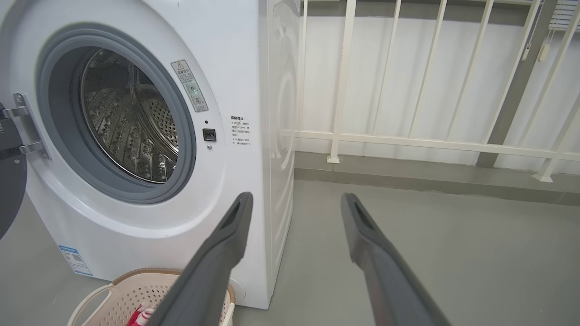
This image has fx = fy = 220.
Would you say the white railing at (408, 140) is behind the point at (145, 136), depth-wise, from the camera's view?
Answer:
Yes.
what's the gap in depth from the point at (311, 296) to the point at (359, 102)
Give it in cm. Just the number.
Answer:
61.2
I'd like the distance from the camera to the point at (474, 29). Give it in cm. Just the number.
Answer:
103.2
